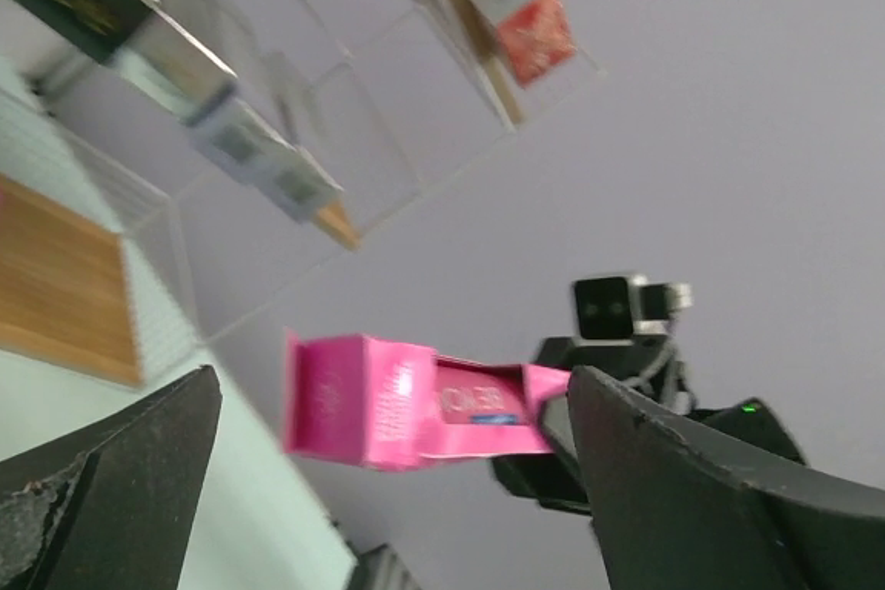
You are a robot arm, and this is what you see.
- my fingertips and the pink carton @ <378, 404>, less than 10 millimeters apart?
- No
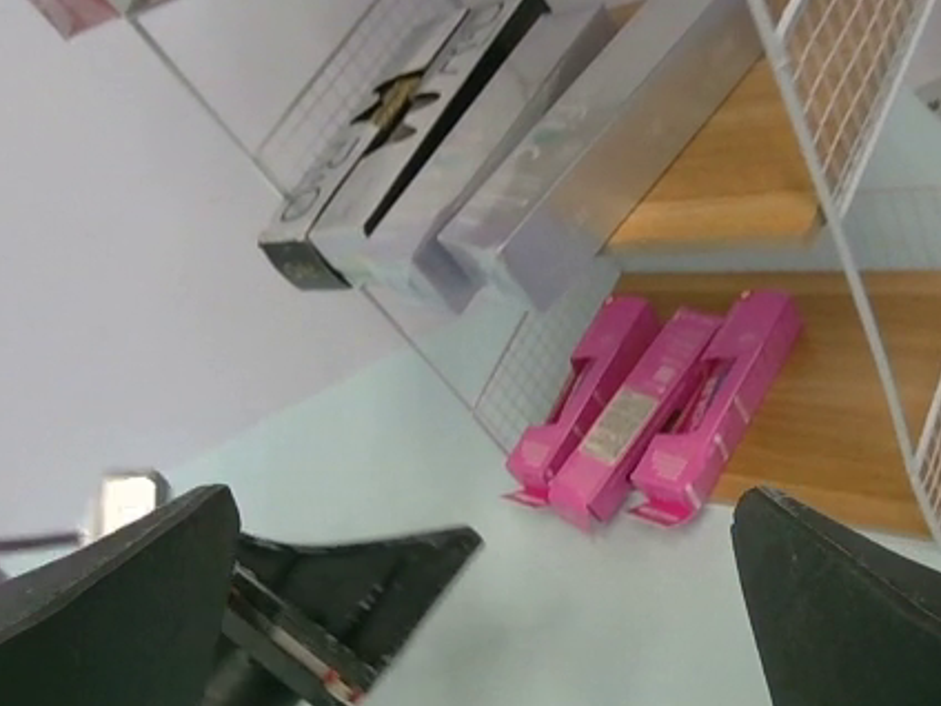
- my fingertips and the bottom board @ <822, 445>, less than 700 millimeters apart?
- Yes
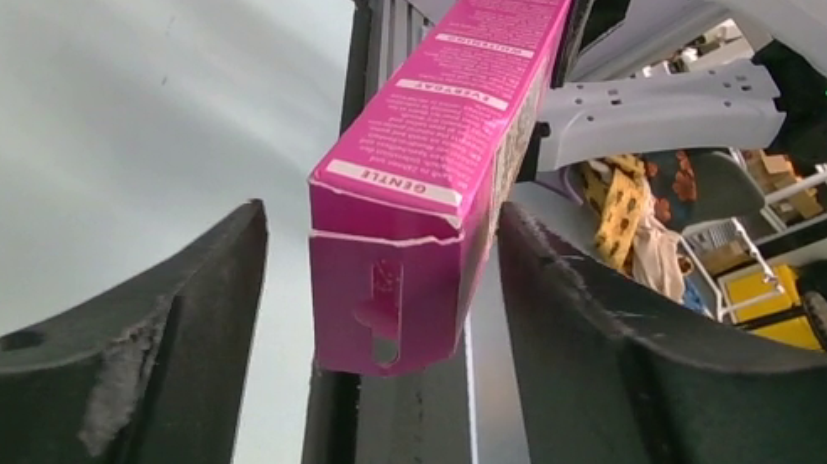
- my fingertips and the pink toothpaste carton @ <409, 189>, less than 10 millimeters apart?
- No
